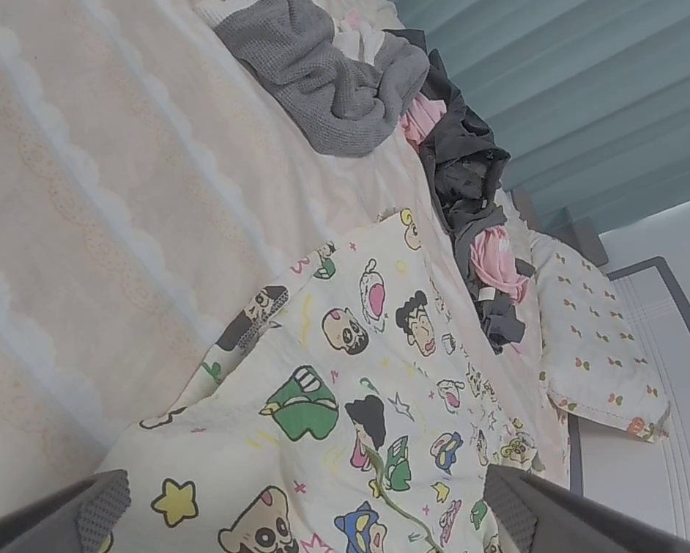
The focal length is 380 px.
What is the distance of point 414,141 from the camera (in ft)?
1.87

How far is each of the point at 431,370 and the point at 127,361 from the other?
0.967 feet

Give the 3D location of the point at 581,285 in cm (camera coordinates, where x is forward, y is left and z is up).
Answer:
(106.8, -72.2, -2.4)

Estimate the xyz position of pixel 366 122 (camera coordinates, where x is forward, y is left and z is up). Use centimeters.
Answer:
(36.2, -2.3, 15.2)

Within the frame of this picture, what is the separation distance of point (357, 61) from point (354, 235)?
0.769 feet

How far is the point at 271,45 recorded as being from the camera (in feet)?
0.95

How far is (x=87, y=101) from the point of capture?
0.565ft

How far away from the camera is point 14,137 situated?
0.440 ft

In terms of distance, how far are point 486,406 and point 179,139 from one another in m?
0.45

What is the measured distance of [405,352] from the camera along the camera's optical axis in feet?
1.13

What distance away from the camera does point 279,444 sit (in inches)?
7.68

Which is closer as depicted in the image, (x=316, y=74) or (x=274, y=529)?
(x=274, y=529)

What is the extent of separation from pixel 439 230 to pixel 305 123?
0.28m

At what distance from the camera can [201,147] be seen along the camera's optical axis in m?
0.23

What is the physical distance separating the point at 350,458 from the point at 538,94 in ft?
5.08

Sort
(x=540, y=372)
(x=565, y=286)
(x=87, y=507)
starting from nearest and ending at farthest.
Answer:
(x=87, y=507)
(x=540, y=372)
(x=565, y=286)

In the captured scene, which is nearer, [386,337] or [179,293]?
[179,293]

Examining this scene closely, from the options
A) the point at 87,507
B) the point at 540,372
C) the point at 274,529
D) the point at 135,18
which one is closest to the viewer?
the point at 87,507

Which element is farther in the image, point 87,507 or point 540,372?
point 540,372

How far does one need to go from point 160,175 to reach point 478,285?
1.544 ft

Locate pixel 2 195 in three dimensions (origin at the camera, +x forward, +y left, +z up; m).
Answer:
(0.125, 0.148, 0.037)

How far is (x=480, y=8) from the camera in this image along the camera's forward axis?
1177 mm

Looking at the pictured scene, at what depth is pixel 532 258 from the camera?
1.13m
